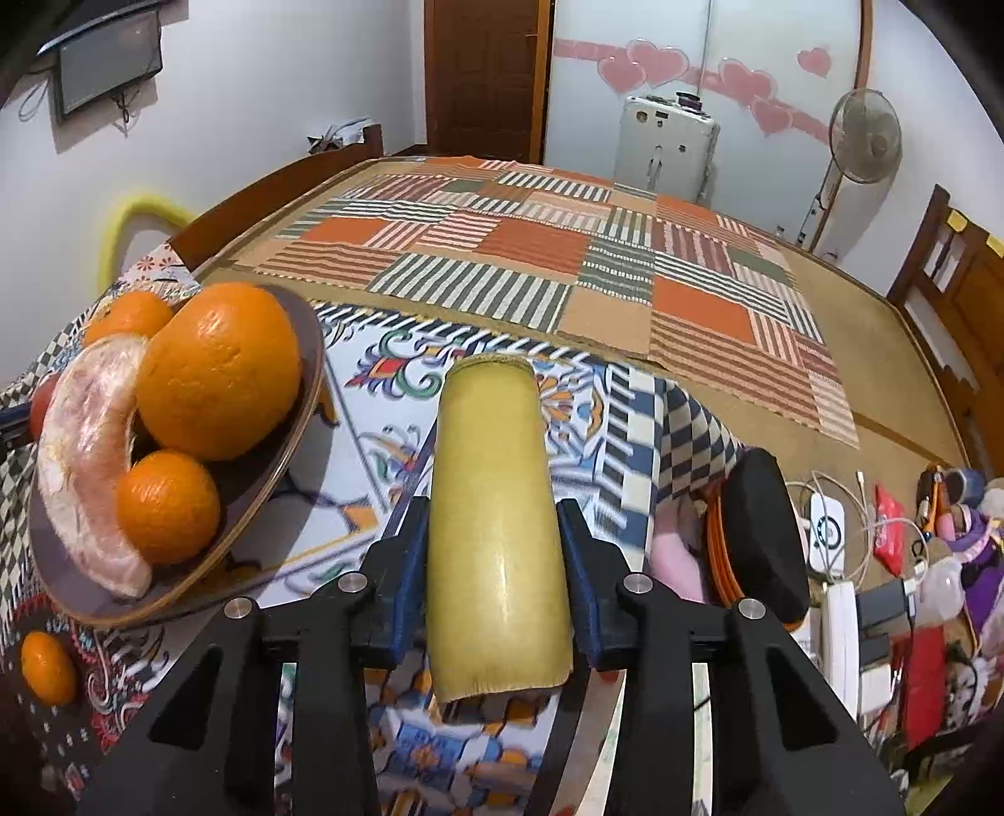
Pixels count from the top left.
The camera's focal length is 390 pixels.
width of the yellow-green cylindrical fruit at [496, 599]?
Width-wise, the yellow-green cylindrical fruit at [496, 599] comes in at 3.5 cm.

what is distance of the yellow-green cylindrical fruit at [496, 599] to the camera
Relative to the camera, the yellow-green cylindrical fruit at [496, 599] sits at a depth of 8.3 cm.

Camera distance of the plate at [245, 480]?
The depth of the plate at [245, 480] is 11.1 cm.

